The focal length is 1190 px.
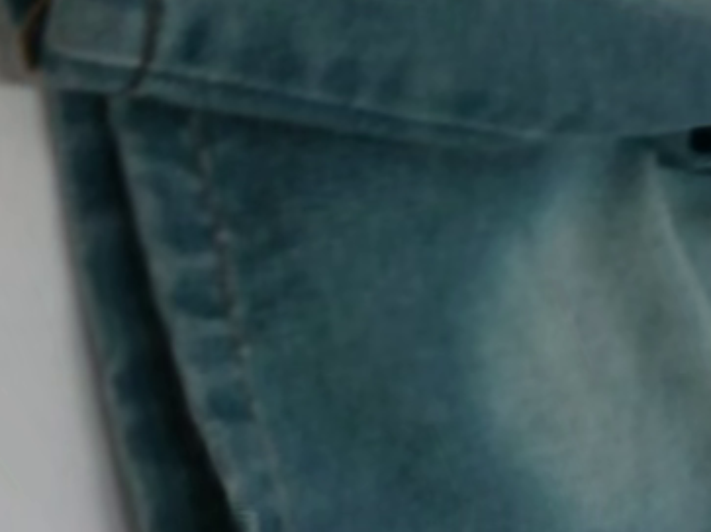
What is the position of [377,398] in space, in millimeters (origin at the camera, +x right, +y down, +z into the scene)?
(4, 24, 220)

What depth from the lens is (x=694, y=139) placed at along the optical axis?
0.303 meters

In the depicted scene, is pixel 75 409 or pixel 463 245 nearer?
pixel 75 409

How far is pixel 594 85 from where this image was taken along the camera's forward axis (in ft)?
0.806

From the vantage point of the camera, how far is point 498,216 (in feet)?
0.837

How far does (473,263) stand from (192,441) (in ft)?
0.266

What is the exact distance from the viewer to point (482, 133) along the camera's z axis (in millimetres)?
234

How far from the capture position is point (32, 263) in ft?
0.593

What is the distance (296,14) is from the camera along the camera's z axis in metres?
0.198

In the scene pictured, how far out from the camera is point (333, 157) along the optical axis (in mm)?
220

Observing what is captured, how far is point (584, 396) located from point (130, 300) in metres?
0.120

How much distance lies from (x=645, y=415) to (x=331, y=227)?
106 mm

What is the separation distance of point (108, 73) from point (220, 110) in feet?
0.071

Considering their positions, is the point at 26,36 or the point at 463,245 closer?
the point at 26,36

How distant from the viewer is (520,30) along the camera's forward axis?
0.758 feet

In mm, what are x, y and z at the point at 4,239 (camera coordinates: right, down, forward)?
(-53, -4, 178)

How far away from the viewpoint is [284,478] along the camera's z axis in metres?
0.200

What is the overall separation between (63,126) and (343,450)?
0.074 metres

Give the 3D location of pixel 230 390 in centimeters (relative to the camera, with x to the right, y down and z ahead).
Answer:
(-2.1, 2.1, 19.6)
